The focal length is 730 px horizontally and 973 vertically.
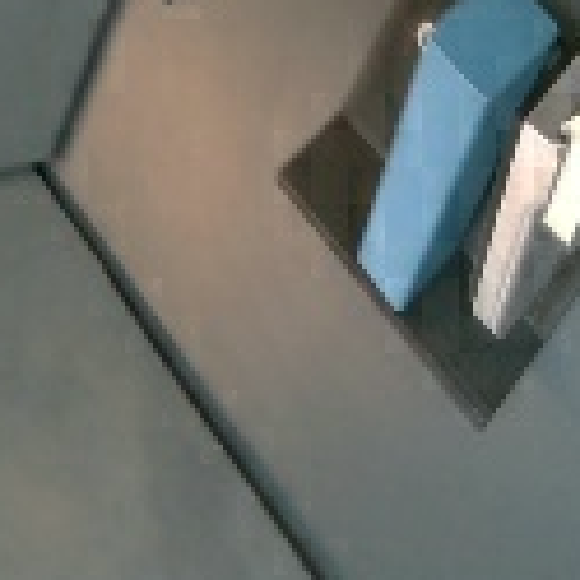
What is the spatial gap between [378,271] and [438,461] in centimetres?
8.6

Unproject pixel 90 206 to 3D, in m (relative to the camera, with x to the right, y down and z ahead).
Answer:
(-0.120, -0.038, 0.435)

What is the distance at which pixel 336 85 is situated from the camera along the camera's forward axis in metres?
0.342

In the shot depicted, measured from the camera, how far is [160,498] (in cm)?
38.4

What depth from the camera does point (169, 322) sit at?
0.414 metres

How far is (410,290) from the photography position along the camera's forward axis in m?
0.285

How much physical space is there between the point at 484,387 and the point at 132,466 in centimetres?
19.4

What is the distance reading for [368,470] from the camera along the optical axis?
35.8 centimetres

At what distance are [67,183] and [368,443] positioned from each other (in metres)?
0.222

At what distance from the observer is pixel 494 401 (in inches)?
11.36

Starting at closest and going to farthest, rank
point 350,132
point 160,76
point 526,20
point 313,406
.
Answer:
point 526,20 < point 350,132 < point 313,406 < point 160,76

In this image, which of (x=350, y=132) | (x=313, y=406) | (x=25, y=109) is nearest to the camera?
(x=350, y=132)

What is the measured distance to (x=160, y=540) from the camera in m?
0.377

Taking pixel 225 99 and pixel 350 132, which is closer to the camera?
pixel 350 132

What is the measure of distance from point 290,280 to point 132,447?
0.362 feet

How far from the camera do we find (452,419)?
33.2cm

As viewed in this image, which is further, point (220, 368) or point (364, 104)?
point (220, 368)

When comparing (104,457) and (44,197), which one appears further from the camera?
(44,197)

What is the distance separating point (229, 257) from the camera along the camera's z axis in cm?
38.7

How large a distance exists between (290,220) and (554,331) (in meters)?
0.132

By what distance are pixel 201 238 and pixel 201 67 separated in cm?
6.9

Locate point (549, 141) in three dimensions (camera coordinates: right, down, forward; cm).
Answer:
(3.1, -1.3, 8.6)

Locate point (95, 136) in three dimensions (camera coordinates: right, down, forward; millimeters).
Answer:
(-115, -68, 426)
